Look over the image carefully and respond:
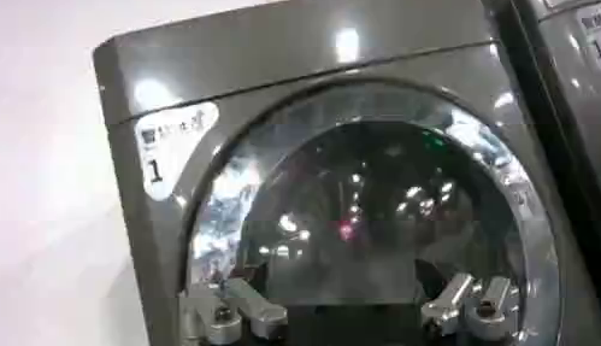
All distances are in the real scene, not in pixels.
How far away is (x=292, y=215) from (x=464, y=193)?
0.272 meters

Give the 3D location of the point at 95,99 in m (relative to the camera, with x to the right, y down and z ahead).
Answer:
(-0.628, -0.226, 1.266)

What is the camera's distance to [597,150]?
65.6 centimetres

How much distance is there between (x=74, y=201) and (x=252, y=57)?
0.862m

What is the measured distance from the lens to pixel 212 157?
568mm

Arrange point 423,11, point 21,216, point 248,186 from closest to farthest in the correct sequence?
1. point 248,186
2. point 423,11
3. point 21,216

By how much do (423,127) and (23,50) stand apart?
1280 millimetres

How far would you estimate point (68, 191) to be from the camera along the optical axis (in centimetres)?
119.3

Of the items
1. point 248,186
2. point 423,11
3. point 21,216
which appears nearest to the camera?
point 248,186

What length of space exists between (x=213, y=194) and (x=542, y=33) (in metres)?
0.645

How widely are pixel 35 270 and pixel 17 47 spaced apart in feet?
2.241

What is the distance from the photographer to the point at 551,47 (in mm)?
690

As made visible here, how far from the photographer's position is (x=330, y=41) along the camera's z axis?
24.73 inches

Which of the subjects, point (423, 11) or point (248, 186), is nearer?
point (248, 186)

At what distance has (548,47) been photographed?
0.692 m

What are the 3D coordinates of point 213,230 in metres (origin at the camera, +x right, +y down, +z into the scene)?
(-0.114, 0.077, 0.534)

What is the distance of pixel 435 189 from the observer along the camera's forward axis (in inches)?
23.82

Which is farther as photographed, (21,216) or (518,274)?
(21,216)

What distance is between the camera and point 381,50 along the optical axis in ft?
2.093

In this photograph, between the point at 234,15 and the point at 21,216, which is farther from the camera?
the point at 21,216

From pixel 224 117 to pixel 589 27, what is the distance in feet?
2.205

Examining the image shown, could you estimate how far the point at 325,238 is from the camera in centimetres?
57.8

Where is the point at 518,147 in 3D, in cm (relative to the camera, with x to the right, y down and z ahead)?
(36.7, -4.3, 64.5)
